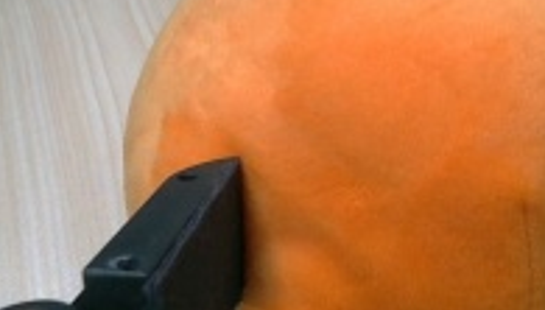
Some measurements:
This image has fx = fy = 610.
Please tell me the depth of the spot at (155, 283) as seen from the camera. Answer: About 6.7cm.
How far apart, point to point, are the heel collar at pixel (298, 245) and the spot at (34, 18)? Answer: No heel collar visible.
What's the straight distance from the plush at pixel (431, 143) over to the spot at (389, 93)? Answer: About 0.9cm.
